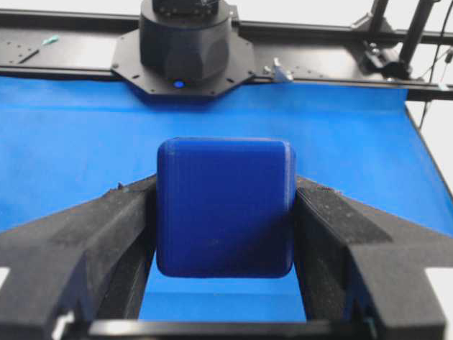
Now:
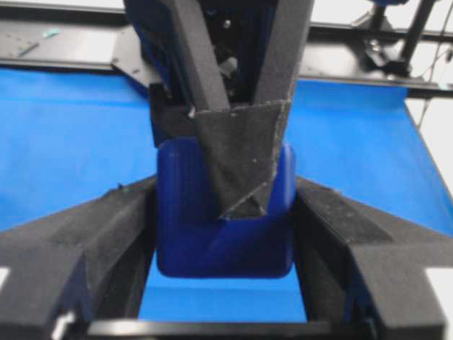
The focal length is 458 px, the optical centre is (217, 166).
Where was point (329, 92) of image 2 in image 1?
[329, 94]
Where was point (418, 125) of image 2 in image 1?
[418, 127]
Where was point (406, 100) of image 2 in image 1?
[406, 102]
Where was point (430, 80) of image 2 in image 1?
[430, 81]
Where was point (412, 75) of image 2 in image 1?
[412, 76]
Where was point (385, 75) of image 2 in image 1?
[385, 77]
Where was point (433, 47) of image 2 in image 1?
[433, 47]
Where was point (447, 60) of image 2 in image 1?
[447, 61]
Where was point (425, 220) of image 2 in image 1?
[426, 221]
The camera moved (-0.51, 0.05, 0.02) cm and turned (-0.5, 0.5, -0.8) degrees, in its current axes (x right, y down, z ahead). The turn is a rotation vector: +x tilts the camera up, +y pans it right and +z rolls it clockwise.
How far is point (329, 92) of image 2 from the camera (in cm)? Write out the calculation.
Match in image 1: (329, 94)
Lens distortion: small
Corrected for the turn = (329, 94) rotated by (0.5, -0.5, 0.8) degrees = (326, 92)
Shift in x = 326 - 329 = -3 px, too small to triangulate
Estimated depth ~ 61.9 cm
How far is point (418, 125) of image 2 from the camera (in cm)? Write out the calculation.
Match in image 1: (418, 127)
Lens distortion: small
Corrected for the turn = (418, 127) rotated by (0.5, -0.5, 0.8) degrees = (414, 126)
Shift in x = 414 - 418 = -4 px, too small to triangulate
Estimated depth ~ 61.1 cm
